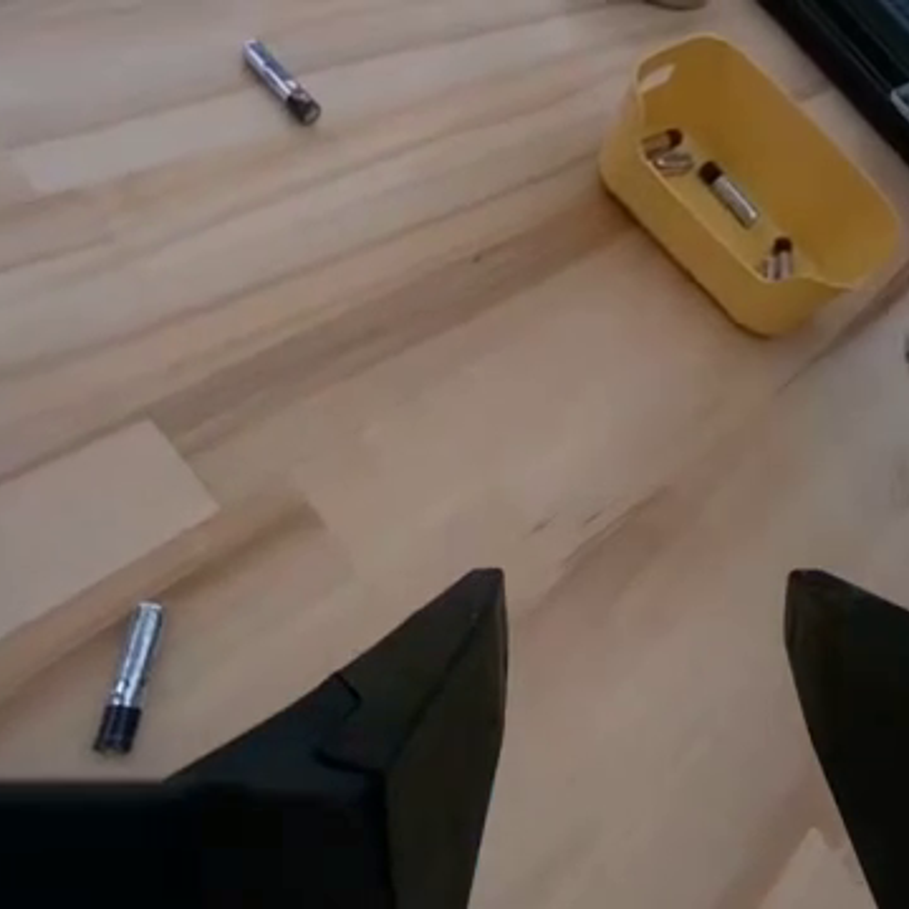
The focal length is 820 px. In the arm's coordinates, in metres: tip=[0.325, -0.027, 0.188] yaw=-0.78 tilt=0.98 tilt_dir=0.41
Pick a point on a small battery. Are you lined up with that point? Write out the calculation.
Small battery: at (124, 705)
Spot straight below the gripper: (311, 792)
Gap right in the image ≈ -0.057 m
Gap up in the image ≈ 0.018 m
Image right, in the arm's axes = (cos(yaw), sin(yaw)) = (cos(-0.78), sin(-0.78)) = (0.711, -0.703)
Image up, in the arm's axes = (-sin(yaw), cos(yaw)) = (0.703, 0.711)
Move = gap right * image right + gap up * image up = -0.057 * (0.711, -0.703) + 0.018 * (0.703, 0.711) = (-0.028, 0.053) m
Target = tip + move = (0.325, -0.027) + (-0.028, 0.053) = (0.297, 0.026) m
Length of the move = sqrt((-0.028)^2 + 0.053^2) = 0.060 m
Lined up (within 0.02 m)? 0.060 >= 0.02, so no
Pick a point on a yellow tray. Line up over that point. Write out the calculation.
Yellow tray: at (708, 97)
Spot straight below the gripper: (311, 792)
Gap right in the image ≈ 0.150 m
Gap up in the image ≈ 0.370 m
Image right, in the arm's axes = (cos(yaw), sin(yaw)) = (cos(-0.78), sin(-0.78)) = (0.711, -0.703)
Image up, in the arm's axes = (-sin(yaw), cos(yaw)) = (0.703, 0.711)
Move = gap right * image right + gap up * image up = 0.150 * (0.711, -0.703) + 0.370 * (0.703, 0.711) = (0.367, 0.158) m
Target = tip + move = (0.325, -0.027) + (0.367, 0.158) = (0.692, 0.131) m
Length of the move = sqrt(0.367^2 + 0.158^2) = 0.400 m
Lined up before the move (within 0.02 m)? 0.400 >= 0.02, so no
